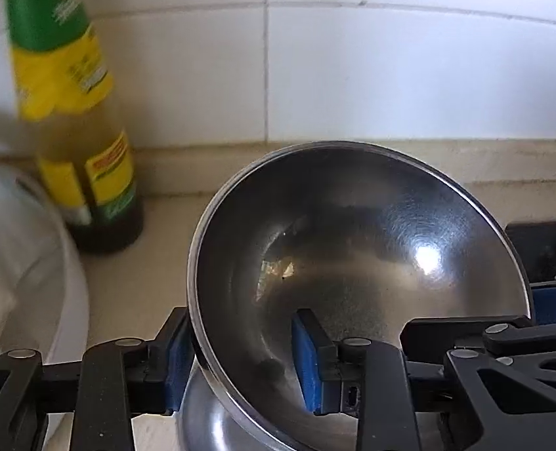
Give me the range from the camera to the steel bowl near column 355, row 248. Roughly is fine. Use a full sentence. Relative to the camera, the steel bowl near column 355, row 248 sits at a depth of 7 inches.
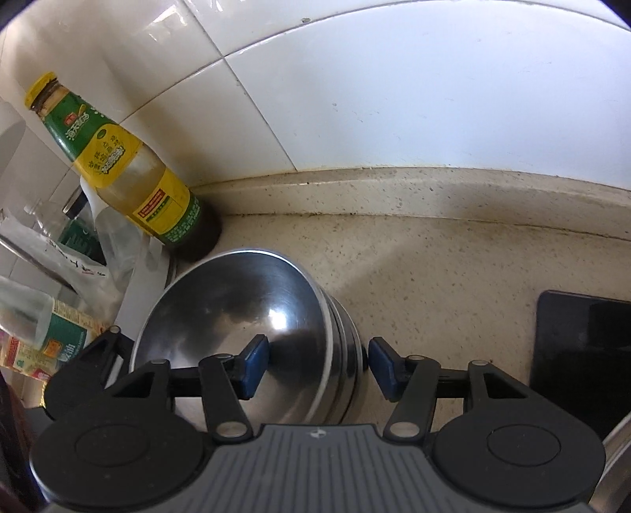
Give me the range from the camera to the bowls near column 237, row 316. Roughly is fine. Use a full sentence. Relative to the camera, the bowls near column 237, row 316 sits at a depth of 7 inches.
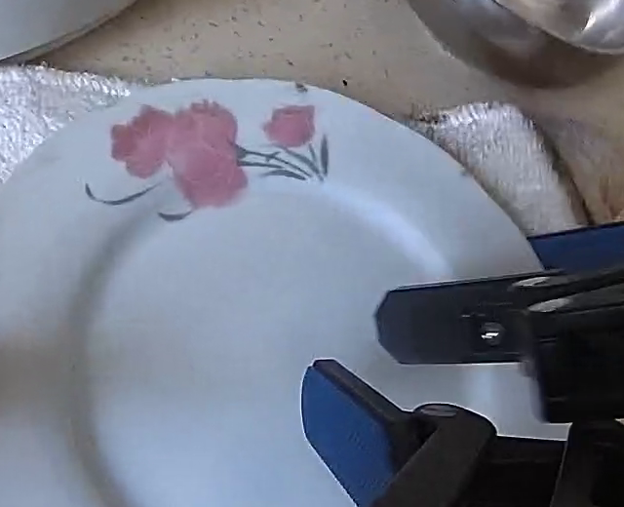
Give me the range from the camera to the spot at pixel column 568, row 93. Roughly is fine. Use a full sentence. Relative to the camera, the spot at pixel column 568, row 93 sits at a depth of 12 inches.
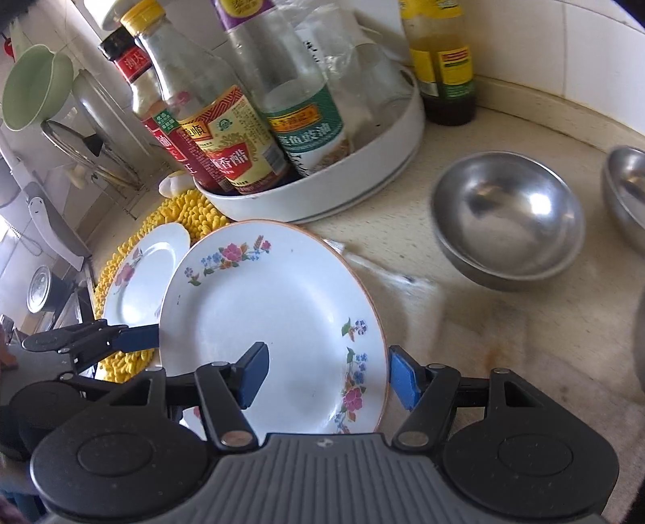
Give me the range from the camera to the smaller pink-flower plate near column 141, row 278. Roughly is fine. Use a full sentence. Relative to the camera, the smaller pink-flower plate near column 141, row 278 sits at a depth of 13 inches.
